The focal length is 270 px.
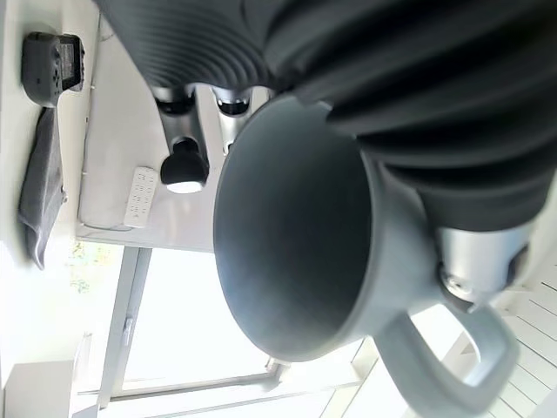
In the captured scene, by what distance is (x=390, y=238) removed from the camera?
0.073 m

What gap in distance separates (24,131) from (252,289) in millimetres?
455

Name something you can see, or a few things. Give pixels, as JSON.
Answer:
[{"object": "mug", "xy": [296, 236]}]

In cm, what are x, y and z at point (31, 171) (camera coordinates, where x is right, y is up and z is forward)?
(-38.4, 7.6, 40.7)

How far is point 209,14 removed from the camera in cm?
6.5

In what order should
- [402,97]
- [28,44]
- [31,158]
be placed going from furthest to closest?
[31,158], [28,44], [402,97]

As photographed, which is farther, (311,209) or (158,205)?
(158,205)

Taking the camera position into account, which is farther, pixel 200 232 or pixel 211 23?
pixel 200 232

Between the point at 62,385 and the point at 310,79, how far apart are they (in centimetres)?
92.2

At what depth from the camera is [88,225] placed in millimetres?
887

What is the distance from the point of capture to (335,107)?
2.65 inches

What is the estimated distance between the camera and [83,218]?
870mm

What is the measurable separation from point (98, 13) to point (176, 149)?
85.1 cm

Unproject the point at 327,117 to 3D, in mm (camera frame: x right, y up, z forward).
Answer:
(12, 28, 71)

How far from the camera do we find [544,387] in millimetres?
1481

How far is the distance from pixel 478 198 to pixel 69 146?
32.06 inches

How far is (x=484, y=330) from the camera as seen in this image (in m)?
0.097

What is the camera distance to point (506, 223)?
6.7 centimetres
